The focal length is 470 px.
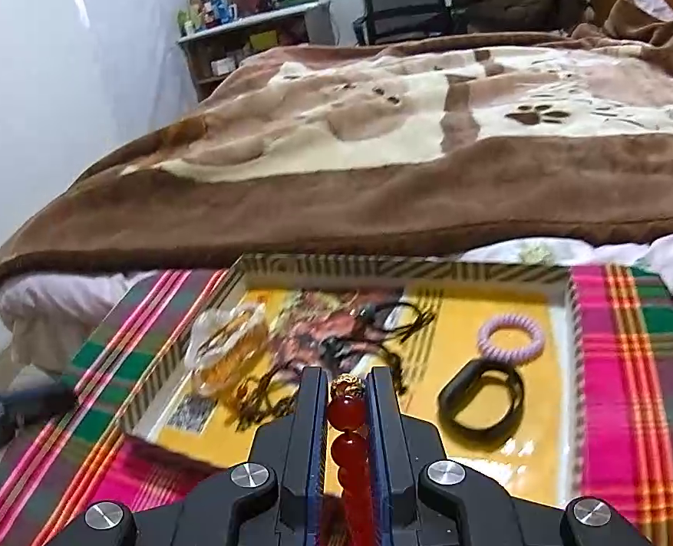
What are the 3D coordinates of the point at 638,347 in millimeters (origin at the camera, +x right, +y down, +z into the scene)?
(244, 62, 323)

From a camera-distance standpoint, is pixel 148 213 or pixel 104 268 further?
pixel 148 213

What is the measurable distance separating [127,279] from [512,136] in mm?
686

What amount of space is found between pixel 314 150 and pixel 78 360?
23.21 inches

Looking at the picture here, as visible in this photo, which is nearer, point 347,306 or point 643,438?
point 643,438

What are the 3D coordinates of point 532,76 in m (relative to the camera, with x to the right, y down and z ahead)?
(0.532, -0.532, 1.123)

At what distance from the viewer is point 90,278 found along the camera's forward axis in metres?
0.643

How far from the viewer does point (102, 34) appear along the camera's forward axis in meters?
1.684

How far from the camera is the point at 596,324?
355 millimetres

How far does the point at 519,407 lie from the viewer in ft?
0.969

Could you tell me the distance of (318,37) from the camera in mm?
2253

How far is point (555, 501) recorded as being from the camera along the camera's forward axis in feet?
0.806

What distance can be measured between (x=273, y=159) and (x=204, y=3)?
1982mm

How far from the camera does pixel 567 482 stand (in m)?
0.249

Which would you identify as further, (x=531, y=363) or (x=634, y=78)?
(x=634, y=78)

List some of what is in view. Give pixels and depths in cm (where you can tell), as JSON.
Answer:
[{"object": "black band", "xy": [480, 402]}, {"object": "brown blanket", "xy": [460, 149], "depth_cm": 76.3}, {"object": "red bead bracelet", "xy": [354, 464]}, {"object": "yellow floor", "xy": [537, 441], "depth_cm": 28.5}]

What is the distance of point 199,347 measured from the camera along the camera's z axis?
0.385m

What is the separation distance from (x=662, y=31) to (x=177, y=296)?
67.04 inches
